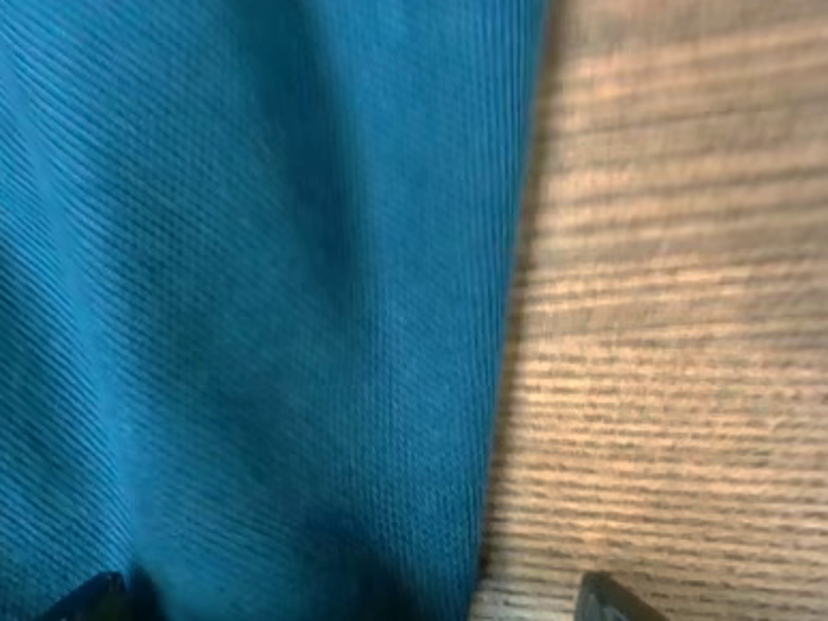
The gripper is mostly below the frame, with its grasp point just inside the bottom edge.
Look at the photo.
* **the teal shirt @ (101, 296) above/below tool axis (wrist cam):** Up by 1.5 in
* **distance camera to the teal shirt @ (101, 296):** 3.7 in
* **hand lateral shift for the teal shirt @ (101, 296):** Left by 1.3 in
